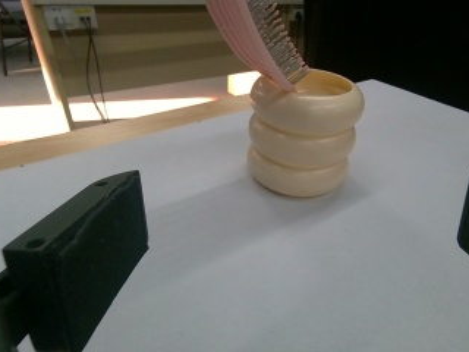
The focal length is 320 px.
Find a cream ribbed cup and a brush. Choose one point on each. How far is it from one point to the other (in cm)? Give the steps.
Cream ribbed cup: at (304, 121), depth ≈ 25.6 cm
Brush: at (248, 19), depth ≈ 20.4 cm
Gap across the image ≈ 7.0 cm
Depth gap = 25.6 - 20.4 = 5.2 cm
Total distance = √(gap across the image² + depth gap²) = √(7.0² + 5.2²) = 8.7 cm
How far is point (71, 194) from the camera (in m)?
0.286
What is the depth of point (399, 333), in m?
0.199
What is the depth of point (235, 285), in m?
0.220
